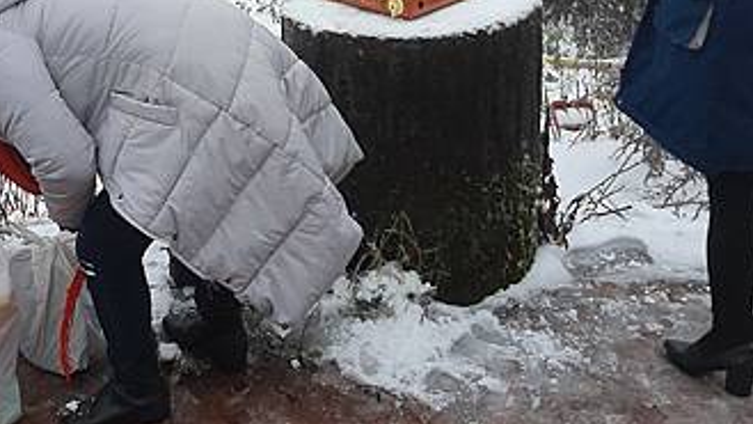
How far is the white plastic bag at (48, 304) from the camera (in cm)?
290.4
